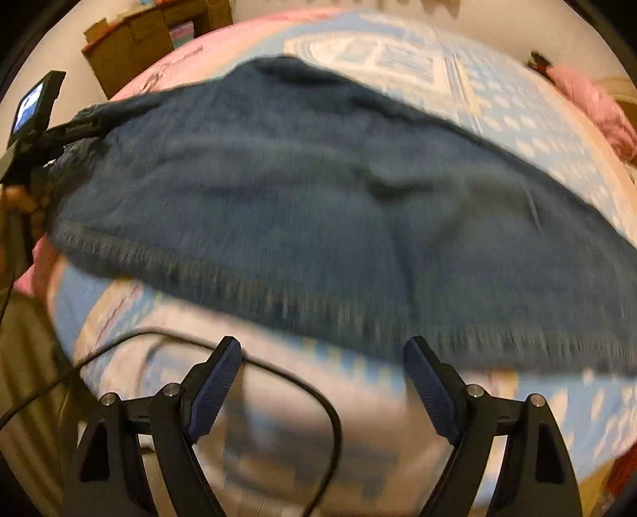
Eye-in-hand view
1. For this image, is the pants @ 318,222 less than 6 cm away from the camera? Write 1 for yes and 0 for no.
0
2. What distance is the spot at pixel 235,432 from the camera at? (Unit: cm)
10.0 cm.
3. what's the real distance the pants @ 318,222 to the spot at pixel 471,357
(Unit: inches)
4.3 in.
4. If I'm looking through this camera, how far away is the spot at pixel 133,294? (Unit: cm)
11.8 cm.
